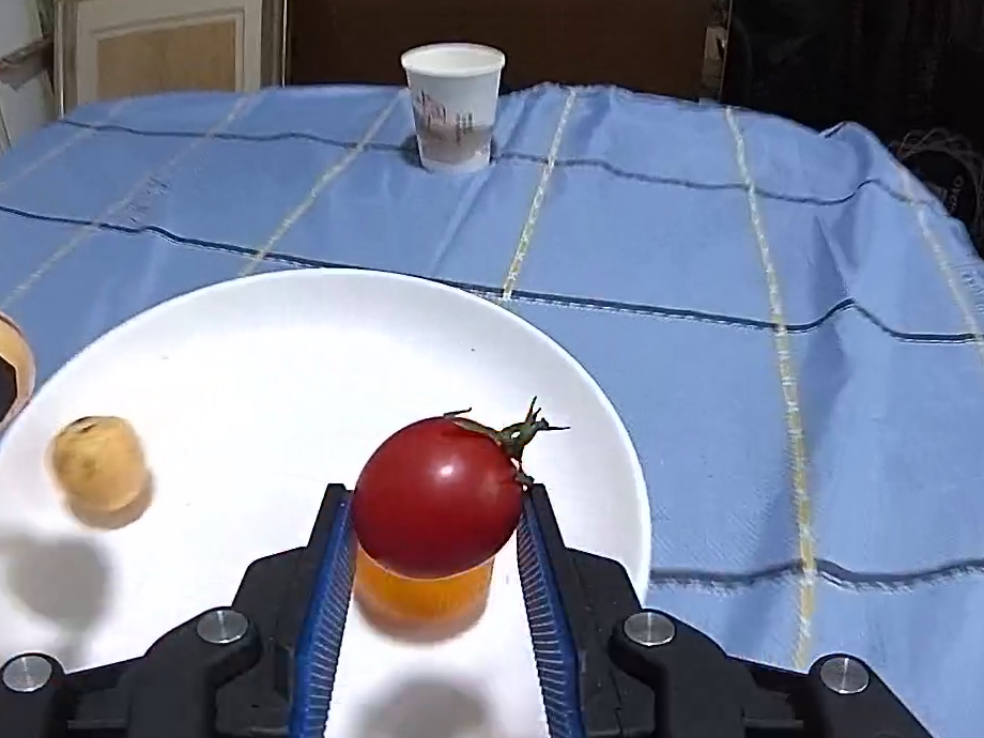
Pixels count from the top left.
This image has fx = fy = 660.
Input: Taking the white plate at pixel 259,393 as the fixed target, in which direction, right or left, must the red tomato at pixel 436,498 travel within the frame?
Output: left
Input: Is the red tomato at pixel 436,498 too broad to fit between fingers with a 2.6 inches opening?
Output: no
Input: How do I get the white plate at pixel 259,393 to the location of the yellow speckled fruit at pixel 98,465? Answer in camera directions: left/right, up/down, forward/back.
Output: 1.8 inches to the left, 0.9 inches down, 2.8 inches back
